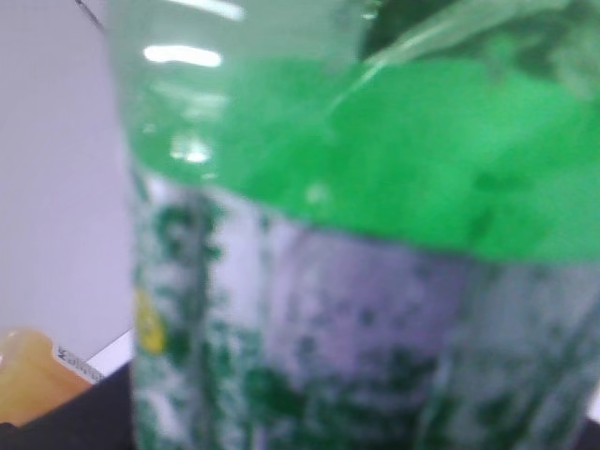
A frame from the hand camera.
camera distance: the spot at <17, 402> less than the spot at <80, 115>? Reply YES or NO.
YES

Tell me the distance from the viewpoint to the spot at <102, 352>. I need it in inches. Tell me briefly.
19.3 in, roughly.

The spot at <94, 122> closer than the spot at <97, 424>? Reply YES or NO.
NO

What's the z-distance of the spot at <105, 404> from the camera in inches? Tell me briefly.
About 2.8 in from the camera.

Distance of the spot at <34, 246> from the lens in inches? Tell me briefly.
Depth: 17.4 in.

Next, the distance between the spot at <102, 352> and the spot at <105, 404>. I need it in inches. Tell me briefly.
About 18.6 in apart.

